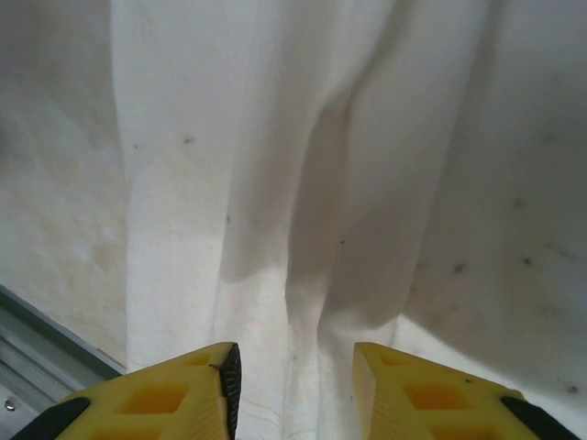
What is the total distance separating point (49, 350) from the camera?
0.704ft

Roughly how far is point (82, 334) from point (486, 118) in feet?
0.698

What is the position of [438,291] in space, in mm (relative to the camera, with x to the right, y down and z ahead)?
(40, 18, 99)

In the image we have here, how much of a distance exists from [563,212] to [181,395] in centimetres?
9.1

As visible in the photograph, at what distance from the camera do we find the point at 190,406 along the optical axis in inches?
2.45

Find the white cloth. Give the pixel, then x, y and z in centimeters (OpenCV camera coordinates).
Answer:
(303,137), at (0.3, -2.4, 9.9)

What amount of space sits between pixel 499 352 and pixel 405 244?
0.130ft

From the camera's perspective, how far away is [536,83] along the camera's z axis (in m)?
0.074

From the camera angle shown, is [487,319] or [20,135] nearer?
[487,319]

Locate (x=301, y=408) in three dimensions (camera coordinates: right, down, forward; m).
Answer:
(0.003, 0.072, 0.141)

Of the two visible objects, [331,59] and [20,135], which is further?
[20,135]

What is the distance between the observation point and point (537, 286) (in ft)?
0.289

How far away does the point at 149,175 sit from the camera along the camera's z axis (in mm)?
130

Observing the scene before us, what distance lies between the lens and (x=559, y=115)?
0.074 m

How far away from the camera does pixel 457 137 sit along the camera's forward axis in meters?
0.083

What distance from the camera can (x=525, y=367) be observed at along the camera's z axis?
9.7cm

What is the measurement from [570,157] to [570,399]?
0.066m

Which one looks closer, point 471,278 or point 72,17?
point 471,278
